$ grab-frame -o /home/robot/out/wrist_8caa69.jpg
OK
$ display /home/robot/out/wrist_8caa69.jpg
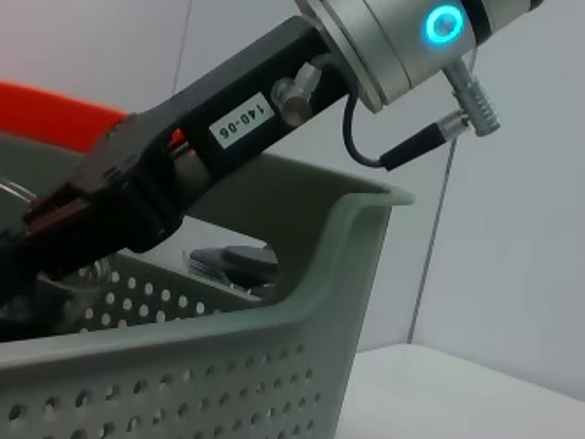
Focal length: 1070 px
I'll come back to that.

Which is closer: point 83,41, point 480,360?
Point 83,41

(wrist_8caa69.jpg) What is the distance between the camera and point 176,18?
63.9 centimeters

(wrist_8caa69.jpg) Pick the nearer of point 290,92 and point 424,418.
Point 290,92

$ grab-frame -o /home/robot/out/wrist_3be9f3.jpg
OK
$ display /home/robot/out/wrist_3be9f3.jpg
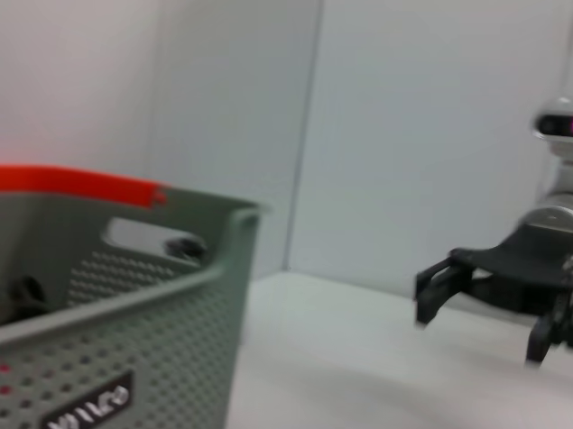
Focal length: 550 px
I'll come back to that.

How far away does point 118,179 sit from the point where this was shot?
49.0 centimeters

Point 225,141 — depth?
77.4 centimeters

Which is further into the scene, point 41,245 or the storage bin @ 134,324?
Point 41,245

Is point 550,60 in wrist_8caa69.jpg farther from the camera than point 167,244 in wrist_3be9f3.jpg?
Yes

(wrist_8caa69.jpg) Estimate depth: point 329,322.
37.0 centimeters

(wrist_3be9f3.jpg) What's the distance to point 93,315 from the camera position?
24.8 centimeters

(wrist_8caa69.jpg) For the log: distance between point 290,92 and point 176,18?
27.8 centimeters

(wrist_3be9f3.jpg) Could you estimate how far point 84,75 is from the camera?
54.4 centimeters

